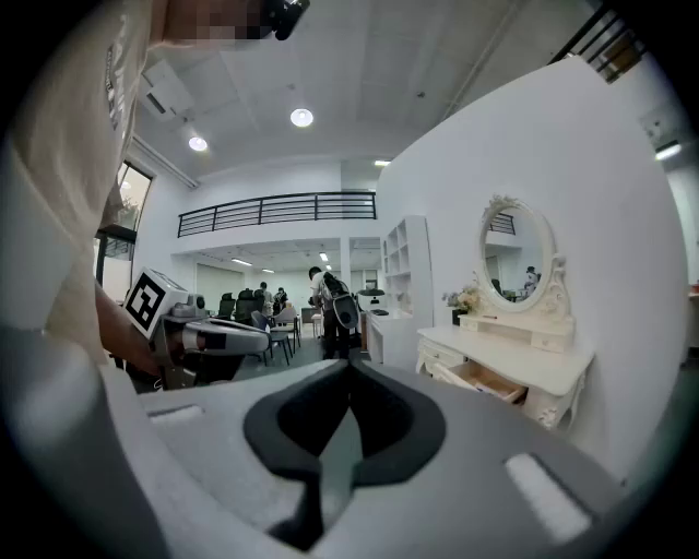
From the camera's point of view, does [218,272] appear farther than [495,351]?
Yes

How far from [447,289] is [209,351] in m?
1.784

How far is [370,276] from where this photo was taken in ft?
18.491

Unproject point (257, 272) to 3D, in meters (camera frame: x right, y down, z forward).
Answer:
(-3.614, -0.184, 5.897)

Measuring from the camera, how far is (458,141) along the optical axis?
3.499ft

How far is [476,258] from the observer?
104.9cm

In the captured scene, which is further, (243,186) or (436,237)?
(243,186)

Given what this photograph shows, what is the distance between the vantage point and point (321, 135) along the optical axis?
3.752 meters

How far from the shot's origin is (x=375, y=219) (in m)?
4.320

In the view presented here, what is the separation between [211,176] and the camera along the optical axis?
424.3 cm

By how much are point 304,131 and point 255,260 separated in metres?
4.475

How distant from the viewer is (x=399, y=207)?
2752mm

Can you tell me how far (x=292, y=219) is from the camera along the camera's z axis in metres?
4.235

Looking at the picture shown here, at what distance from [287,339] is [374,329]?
1.485 meters

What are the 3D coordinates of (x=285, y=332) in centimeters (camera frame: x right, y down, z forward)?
(-117.1, 100.4, 278.7)

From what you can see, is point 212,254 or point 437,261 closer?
point 437,261

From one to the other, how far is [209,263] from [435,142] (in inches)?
285.03
